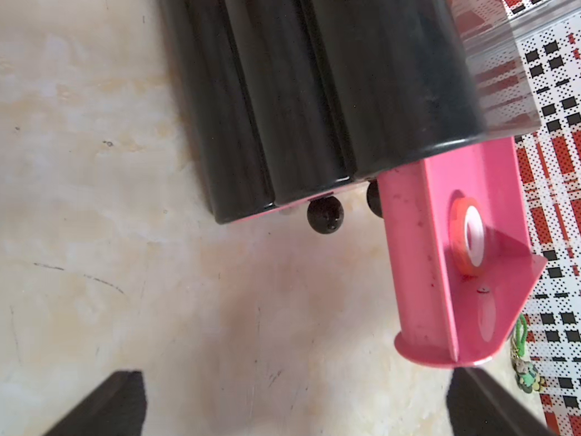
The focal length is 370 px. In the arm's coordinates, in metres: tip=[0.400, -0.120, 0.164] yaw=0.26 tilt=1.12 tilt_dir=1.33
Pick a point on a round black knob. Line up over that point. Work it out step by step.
Round black knob: at (325, 209)
Spot straight below the gripper: (89, 375)
Gap right in the picture ≈ 0.143 m
Gap up in the picture ≈ 0.110 m
Picture right, in the arm's axes = (cos(yaw), sin(yaw)) = (cos(0.26), sin(0.26)) = (0.966, 0.257)
Picture up, in the arm's axes = (-sin(yaw), cos(yaw)) = (-0.257, 0.966)
Move = gap right · picture right + gap up · picture up = 0.143 · (0.966, 0.257) + 0.110 · (-0.257, 0.966) = (0.110, 0.143) m
New position = tip + move = (0.400, -0.120) + (0.110, 0.143) = (0.510, 0.023) m
Length of the move = √(0.110² + 0.143²) = 0.180 m
Lined up before moving (within 0.02 m)? 0.180 ≥ 0.02, so no
